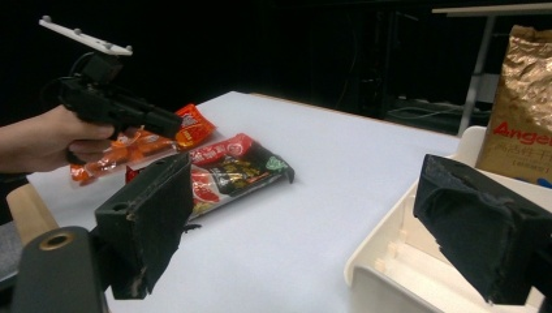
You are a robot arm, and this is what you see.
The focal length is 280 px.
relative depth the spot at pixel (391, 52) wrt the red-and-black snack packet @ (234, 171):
115 cm
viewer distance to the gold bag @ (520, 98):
25 cm
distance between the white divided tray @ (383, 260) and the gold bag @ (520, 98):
19 cm
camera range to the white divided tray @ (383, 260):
26 cm
